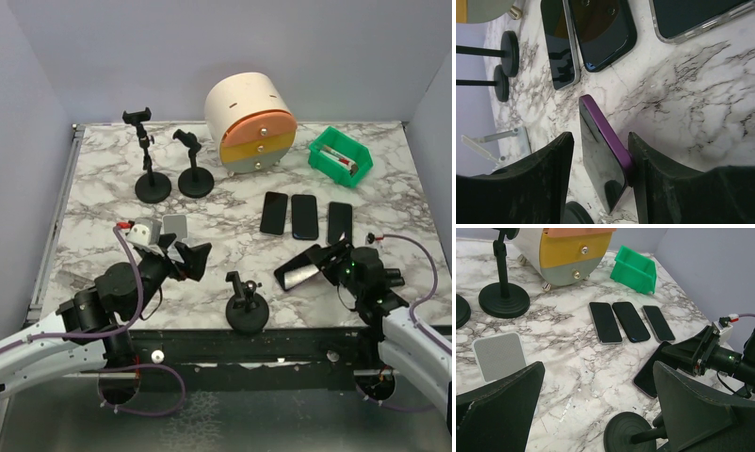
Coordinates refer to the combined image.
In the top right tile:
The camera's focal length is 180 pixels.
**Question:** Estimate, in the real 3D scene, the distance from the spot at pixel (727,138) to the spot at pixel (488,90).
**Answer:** 93 centimetres

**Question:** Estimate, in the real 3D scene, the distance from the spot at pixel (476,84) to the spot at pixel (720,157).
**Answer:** 59 centimetres

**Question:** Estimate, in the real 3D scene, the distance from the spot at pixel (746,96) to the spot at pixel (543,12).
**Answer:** 30 centimetres

